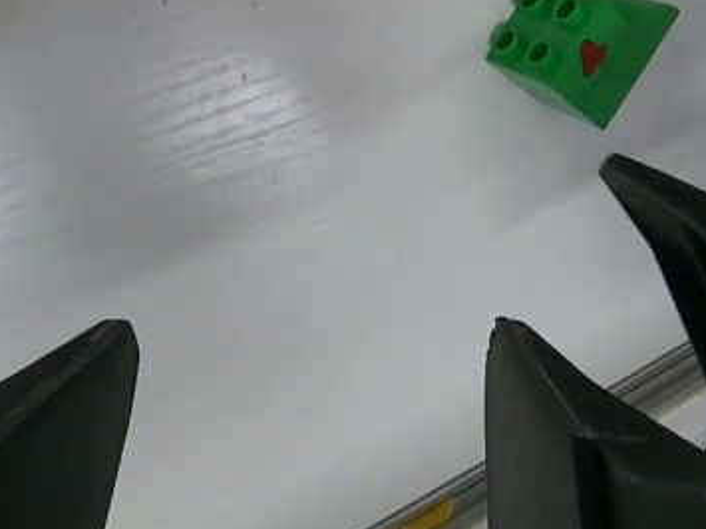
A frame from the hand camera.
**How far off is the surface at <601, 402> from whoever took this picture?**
It's roughly 4.1in from the lens.

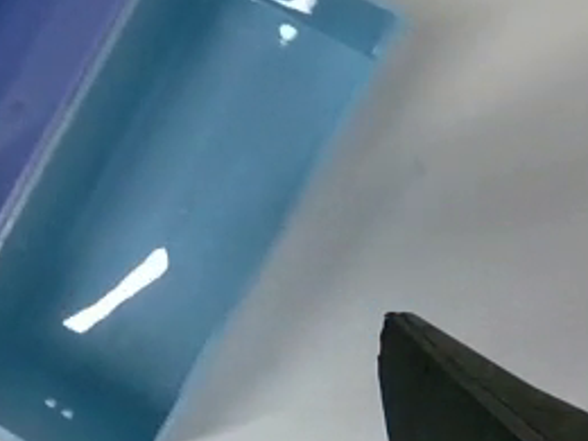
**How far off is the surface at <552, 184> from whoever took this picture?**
It's roughly 12.9in from the lens.

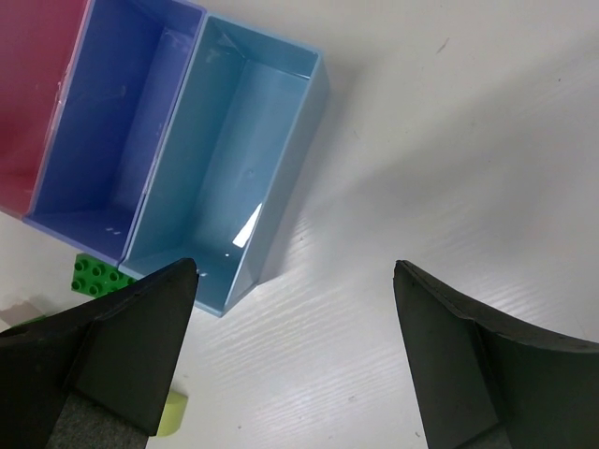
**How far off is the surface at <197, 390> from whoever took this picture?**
It's roughly 12.2in from the lens.

